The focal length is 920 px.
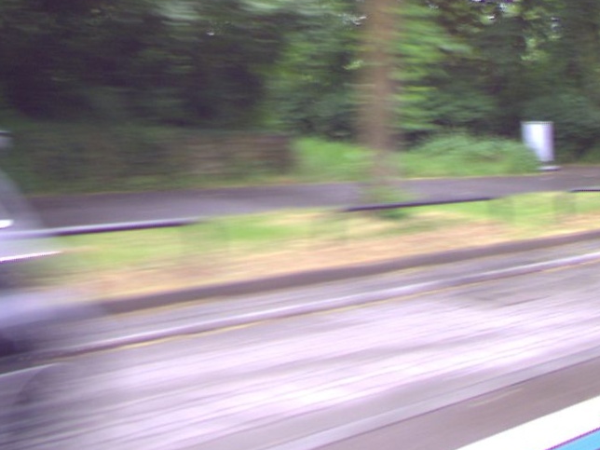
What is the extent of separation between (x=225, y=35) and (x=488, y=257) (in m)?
8.16

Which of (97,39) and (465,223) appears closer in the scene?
(465,223)

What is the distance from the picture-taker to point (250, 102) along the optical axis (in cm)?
1699

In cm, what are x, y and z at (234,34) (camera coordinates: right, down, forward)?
(-110, -303, 1511)

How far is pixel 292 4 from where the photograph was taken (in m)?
15.9

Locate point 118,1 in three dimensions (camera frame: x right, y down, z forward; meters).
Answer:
(-2.58, -3.05, 12.76)

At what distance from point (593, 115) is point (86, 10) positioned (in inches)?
680

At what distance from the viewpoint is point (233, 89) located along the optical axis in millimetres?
17111

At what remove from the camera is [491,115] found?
1012 inches

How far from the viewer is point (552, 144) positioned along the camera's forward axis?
26.0m

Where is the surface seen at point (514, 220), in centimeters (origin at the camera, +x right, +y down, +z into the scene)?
(241, -7, 1101)

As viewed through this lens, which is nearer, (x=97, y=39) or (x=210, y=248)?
(x=210, y=248)

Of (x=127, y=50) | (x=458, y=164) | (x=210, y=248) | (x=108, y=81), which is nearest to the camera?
(x=210, y=248)

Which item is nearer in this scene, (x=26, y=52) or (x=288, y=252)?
(x=288, y=252)

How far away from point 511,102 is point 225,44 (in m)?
15.7

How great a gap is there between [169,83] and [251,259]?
8.99 m

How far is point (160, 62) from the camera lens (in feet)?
51.7

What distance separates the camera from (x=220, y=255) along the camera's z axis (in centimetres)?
796

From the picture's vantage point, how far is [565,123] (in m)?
25.8

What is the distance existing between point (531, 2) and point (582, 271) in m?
23.8

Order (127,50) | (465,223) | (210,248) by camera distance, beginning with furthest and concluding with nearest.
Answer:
1. (127,50)
2. (465,223)
3. (210,248)

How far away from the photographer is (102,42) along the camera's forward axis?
13.5m

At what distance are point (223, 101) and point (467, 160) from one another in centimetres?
649
